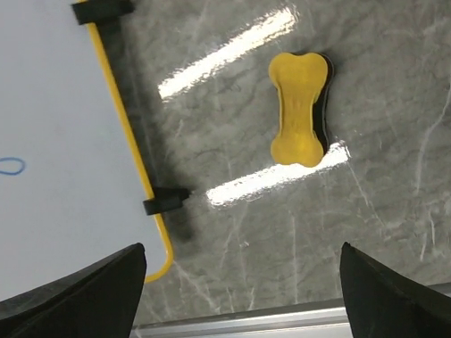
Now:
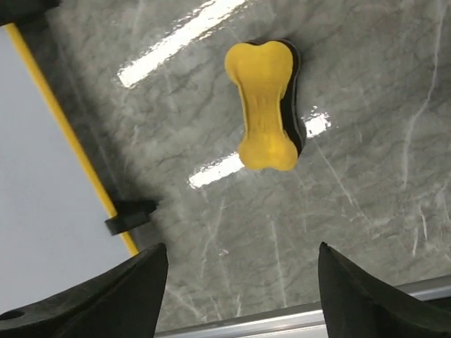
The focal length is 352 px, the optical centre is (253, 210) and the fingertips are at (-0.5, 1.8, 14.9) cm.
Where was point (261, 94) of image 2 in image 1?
[297, 97]
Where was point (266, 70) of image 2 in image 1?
[304, 77]
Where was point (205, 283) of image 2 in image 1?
[223, 273]
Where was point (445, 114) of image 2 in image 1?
out of view
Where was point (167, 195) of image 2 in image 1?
[200, 185]
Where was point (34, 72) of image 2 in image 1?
[104, 65]
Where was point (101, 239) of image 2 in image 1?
[135, 218]
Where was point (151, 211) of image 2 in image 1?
[184, 199]
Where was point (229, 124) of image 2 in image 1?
[264, 124]
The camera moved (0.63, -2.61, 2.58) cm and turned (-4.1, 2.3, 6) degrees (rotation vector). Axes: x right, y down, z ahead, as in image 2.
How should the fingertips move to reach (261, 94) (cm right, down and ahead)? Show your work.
Match in image 1: (297, 97)
Lens distortion: small
Corrected for the turn = (297, 97) rotated by (4.1, -2.3, -6) degrees = (270, 66)
Parallax in y = 66 - 94 = -28 px
Pixels from centre = 66 - 210 = -144 px
Depth = (focal length * move down - pixels from centre * move ahead) / parallax = (352 * (-2.61) - (-144) * 2.58) / (-28) = (-918.72 - (-371.52)) / (-28) = -547.2 / (-28) = 19.5 cm
Right of the camera = (x - centre x) * depth / focal length = (261 - 253) * 19.5 / 352 = 0.4 cm
Down from the camera = (y - centre y) * depth / focal length = (94 - 210) * 19.5 / 352 = -6.4 cm
Offset = (right, down, depth) - fingertips = (0.4, -6.4, 19.5) - (-0.5, 1.8, 14.9) = (0.9, -8.2, 4.6) cm
Would closing now pinch that exact spot? no
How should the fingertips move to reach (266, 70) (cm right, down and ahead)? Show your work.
Match in image 1: (304, 77)
Lens distortion: small
Corrected for the turn = (304, 77) rotated by (4.1, -2.3, -6) degrees = (275, 44)
Parallax in y = 44 - 70 = -26 px
Pixels from centre = 44 - 210 = -166 px
Depth = (focal length * move down - pixels from centre * move ahead) / parallax = (352 * (-2.61) - (-166) * 2.58) / (-26) = (-918.72 - (-428.28)) / (-26) = -490.44 / (-26) = 18.9 cm
Right of the camera = (x - centre x) * depth / focal length = (266 - 253) * 18.9 / 352 = 0.7 cm
Down from the camera = (y - centre y) * depth / focal length = (70 - 210) * 18.9 / 352 = -7.5 cm
Offset = (right, down, depth) - fingertips = (0.7, -7.5, 18.9) - (-0.5, 1.8, 14.9) = (1.2, -9.3, 4.0) cm
Would closing now pinch that exact spot? no
